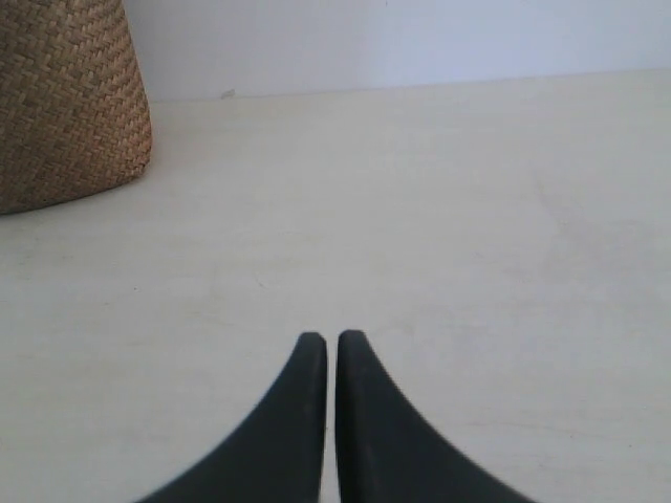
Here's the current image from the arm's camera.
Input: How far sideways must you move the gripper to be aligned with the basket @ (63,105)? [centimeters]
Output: 22.5 centimeters left
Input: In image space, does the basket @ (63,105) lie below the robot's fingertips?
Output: no
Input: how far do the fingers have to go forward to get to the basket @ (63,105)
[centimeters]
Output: 35.3 centimeters
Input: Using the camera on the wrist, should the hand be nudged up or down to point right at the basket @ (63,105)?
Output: up
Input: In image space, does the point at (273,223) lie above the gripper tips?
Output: yes
